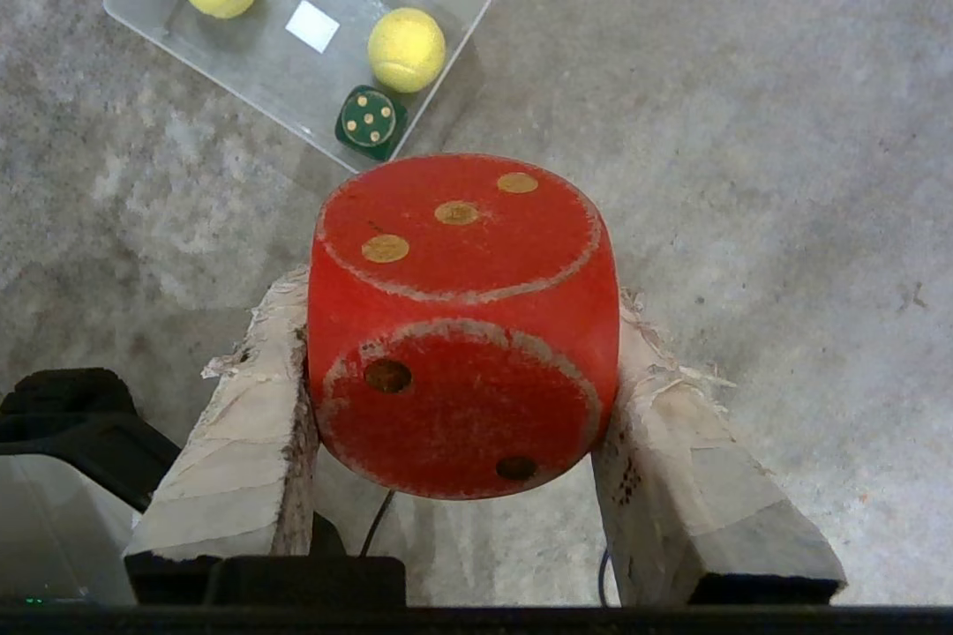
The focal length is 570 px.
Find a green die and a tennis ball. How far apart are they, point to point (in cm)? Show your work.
Green die: at (371, 117), depth ≈ 48.5 cm
Tennis ball: at (407, 38), depth ≈ 46.9 cm
Offset across the image ≈ 6.8 cm
Depth offset = 48.5 - 46.9 = 1.6 cm
Straight-line distance = √(offset across the image² + depth offset²) = √(6.8² + 1.6²) = 7.0 cm
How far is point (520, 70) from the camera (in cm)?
52.5
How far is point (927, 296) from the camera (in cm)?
55.2
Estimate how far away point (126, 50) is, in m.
0.539
